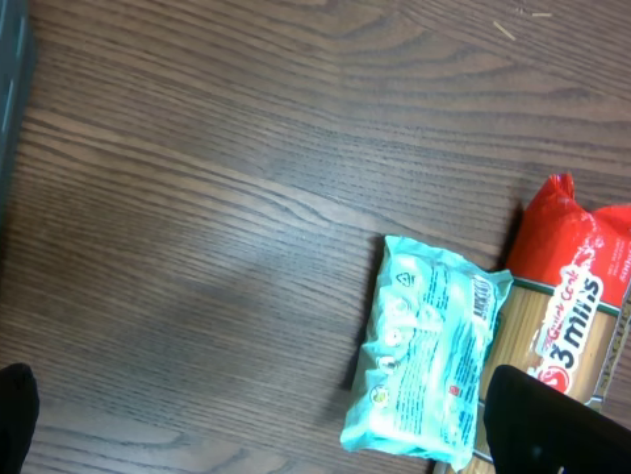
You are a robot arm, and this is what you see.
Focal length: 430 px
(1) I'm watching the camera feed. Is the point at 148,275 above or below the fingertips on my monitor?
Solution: The point at 148,275 appears above the fingertips in the 2D image.
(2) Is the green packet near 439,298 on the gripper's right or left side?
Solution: With respect to the fingers, the green packet near 439,298 is located on the right.
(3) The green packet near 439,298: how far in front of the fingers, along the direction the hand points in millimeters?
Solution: For the fingertips to be even with the green packet near 439,298, the arm must advance 139 mm.
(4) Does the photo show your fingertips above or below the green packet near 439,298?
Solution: In the photo, the fingertips are below the green packet near 439,298.
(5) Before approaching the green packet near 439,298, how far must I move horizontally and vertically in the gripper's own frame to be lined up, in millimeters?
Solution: The alignment correction needed for the green packet near 439,298 in the gripper's own frame is 109 mm right and 69 mm down.
